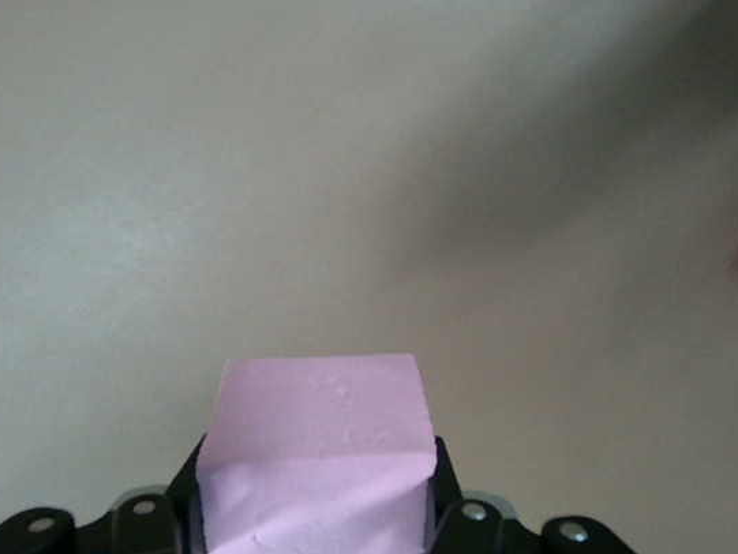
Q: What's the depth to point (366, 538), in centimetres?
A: Depth: 13.3 cm.
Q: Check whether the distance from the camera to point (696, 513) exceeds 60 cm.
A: no
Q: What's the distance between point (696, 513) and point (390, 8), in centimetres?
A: Close to 47.2 cm.
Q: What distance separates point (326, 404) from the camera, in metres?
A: It's 0.150 m away.
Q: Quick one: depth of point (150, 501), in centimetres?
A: Looks like 11.5 cm.
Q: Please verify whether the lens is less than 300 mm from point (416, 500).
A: yes
